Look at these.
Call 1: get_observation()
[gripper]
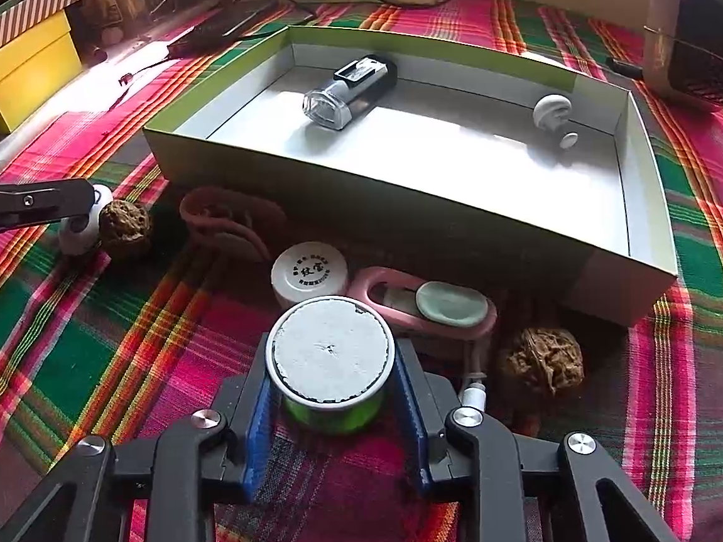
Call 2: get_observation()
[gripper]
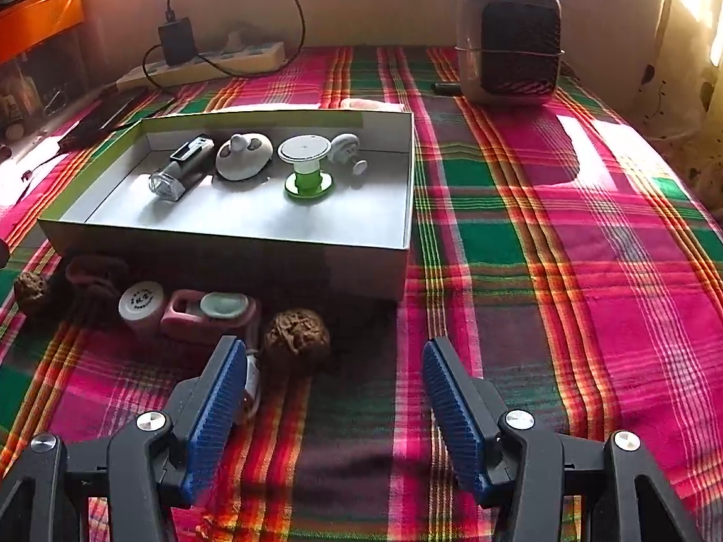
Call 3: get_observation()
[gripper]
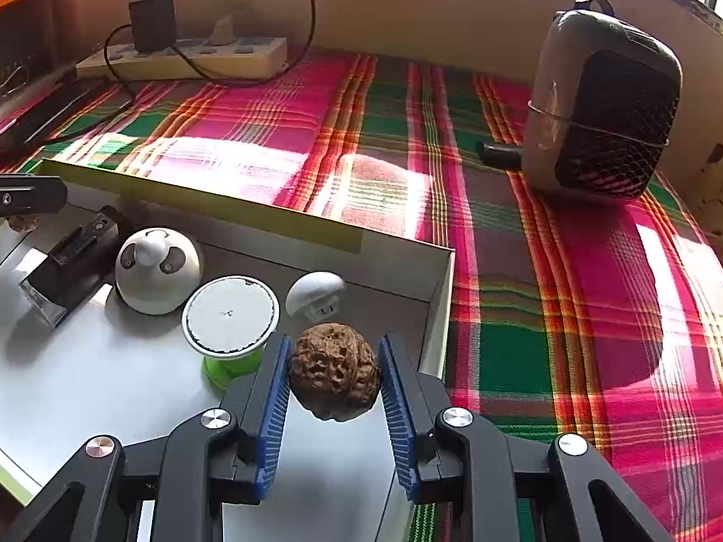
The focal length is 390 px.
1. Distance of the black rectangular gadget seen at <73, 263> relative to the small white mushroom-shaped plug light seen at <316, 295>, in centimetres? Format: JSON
{"result_cm": 11.5}
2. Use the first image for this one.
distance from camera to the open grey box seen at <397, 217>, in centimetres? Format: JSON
{"result_cm": 13.9}
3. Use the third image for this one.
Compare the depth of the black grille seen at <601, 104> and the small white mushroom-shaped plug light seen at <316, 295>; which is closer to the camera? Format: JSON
{"result": "small white mushroom-shaped plug light"}
